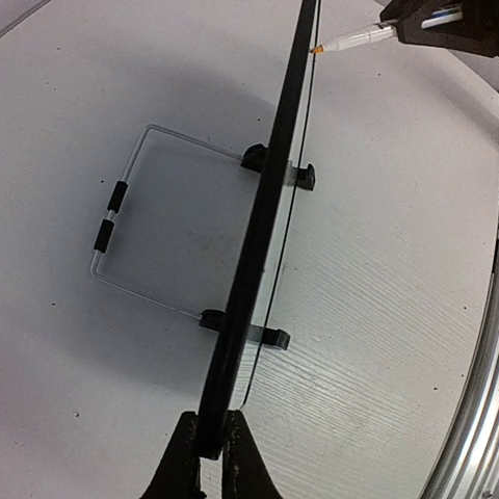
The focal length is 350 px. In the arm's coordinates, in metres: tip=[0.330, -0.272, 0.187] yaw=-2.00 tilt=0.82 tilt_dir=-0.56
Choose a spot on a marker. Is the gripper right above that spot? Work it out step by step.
Marker: pixel (367, 35)
Going straight down, the gripper lands at: (215, 422)
Error right in the picture: about 0.080 m
Error up in the picture: about 0.173 m
Picture right, in the arm's axes = (cos(yaw), sin(yaw)) = (cos(-2.00), sin(-2.00)) = (-0.416, -0.909)
Picture up, in the arm's axes = (-sin(yaw), cos(yaw)) = (0.909, -0.416)
Move = error right * picture right + error up * picture up = 0.080 * (-0.416, -0.909) + 0.173 * (0.909, -0.416) = (0.124, -0.145) m
Goal = tip + move = (0.330, -0.272) + (0.124, -0.145) = (0.454, -0.417) m
Distance to move = sqrt(0.124^2 + (-0.145)^2) = 0.191 m
Lined up (within 0.02 m)? 0.191 >= 0.02, so no
